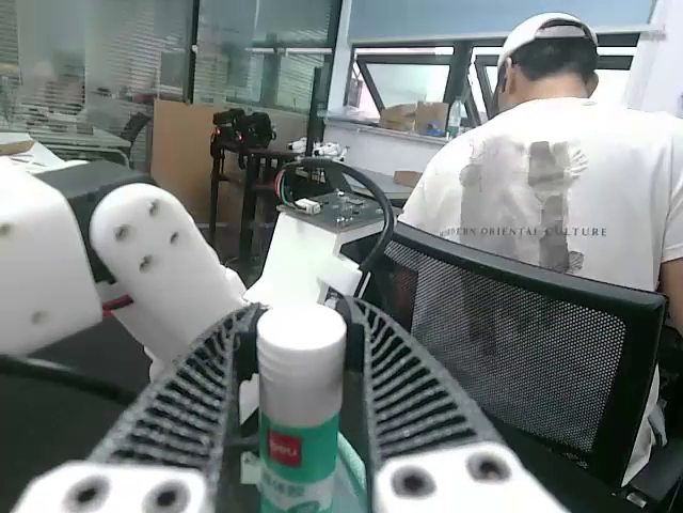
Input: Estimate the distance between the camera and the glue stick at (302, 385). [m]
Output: Around 0.11 m.
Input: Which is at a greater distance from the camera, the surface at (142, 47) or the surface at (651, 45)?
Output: The surface at (142, 47).
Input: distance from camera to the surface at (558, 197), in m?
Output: Around 0.69 m.
